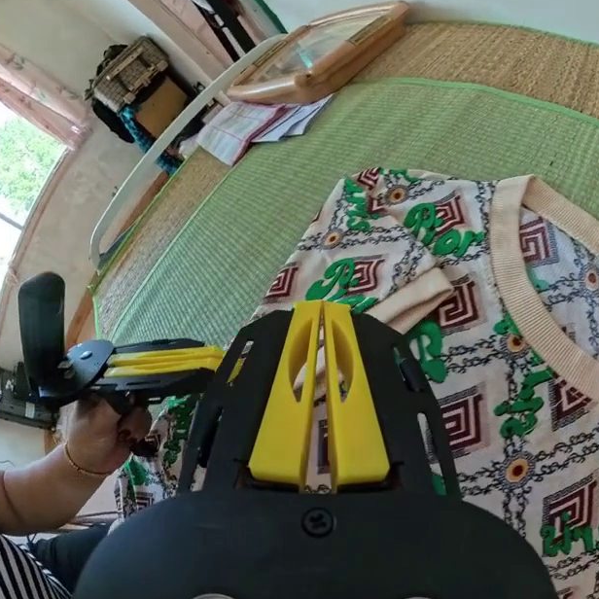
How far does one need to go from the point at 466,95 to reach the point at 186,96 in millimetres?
2063

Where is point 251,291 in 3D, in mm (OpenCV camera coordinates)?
(-52, -9, 291)

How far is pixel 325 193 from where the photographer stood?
28.6cm

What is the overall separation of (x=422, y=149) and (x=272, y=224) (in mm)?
184

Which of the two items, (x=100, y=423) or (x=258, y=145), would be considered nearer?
(x=100, y=423)

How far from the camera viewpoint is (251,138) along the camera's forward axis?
1.416ft

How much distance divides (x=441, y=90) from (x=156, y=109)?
1.987 meters

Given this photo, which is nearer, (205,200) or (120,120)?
(205,200)

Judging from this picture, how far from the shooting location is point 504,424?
4.85 inches

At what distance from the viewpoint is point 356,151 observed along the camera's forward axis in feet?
0.936

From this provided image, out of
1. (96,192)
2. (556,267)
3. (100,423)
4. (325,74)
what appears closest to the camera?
(556,267)

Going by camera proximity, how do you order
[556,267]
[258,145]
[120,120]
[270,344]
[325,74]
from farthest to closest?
1. [120,120]
2. [258,145]
3. [325,74]
4. [556,267]
5. [270,344]

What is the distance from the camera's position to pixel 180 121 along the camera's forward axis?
1.897ft

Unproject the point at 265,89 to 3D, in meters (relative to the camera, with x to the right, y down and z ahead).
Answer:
(-0.067, -0.380, 0.413)

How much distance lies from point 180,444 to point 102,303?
485 millimetres

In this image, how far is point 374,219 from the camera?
0.752ft

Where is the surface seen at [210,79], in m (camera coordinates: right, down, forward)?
(-0.556, -1.320, 1.293)

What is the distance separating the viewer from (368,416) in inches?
2.72

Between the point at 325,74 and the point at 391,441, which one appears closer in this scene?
the point at 391,441

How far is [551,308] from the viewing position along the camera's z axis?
128 mm

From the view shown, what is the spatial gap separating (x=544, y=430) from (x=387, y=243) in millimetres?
179

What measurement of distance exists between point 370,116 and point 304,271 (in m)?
0.231

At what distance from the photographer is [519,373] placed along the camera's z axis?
0.421 feet
